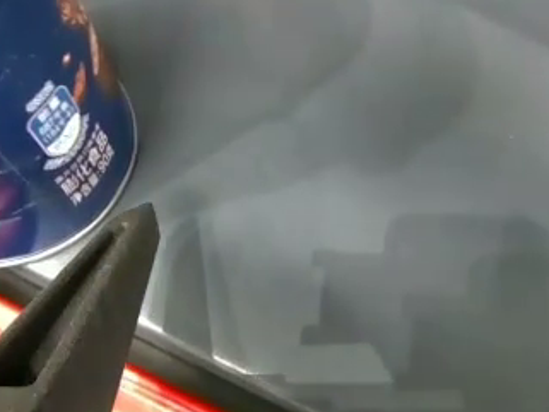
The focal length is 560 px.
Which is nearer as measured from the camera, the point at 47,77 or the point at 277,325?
the point at 47,77

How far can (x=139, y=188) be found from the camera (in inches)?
5.94

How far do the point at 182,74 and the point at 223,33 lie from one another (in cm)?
1.9

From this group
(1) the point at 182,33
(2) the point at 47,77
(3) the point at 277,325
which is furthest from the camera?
(1) the point at 182,33

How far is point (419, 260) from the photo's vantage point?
0.474ft

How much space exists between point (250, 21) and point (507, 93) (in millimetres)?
81

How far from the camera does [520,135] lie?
162 mm

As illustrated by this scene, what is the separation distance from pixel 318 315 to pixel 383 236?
0.028 m

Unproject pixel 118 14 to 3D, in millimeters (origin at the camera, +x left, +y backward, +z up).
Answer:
(45, -173, 56)

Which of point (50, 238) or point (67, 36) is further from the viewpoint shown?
point (50, 238)

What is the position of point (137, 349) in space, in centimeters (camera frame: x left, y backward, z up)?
(3.3, -13.9, -3.5)

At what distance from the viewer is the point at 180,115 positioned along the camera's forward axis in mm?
159

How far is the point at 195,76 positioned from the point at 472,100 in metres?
0.082

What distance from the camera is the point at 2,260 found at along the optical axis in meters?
0.144

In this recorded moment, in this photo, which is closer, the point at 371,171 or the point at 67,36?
the point at 67,36

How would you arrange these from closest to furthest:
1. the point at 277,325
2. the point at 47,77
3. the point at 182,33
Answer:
the point at 47,77, the point at 277,325, the point at 182,33

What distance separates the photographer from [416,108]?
0.537ft

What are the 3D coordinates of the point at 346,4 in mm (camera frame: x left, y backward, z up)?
(-23, -177, 63)

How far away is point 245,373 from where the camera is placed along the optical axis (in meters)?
0.134

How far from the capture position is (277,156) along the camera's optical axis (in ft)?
0.507

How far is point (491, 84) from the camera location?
0.554 ft

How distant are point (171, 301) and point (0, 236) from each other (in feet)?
0.135

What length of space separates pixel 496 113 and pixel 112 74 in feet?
0.355
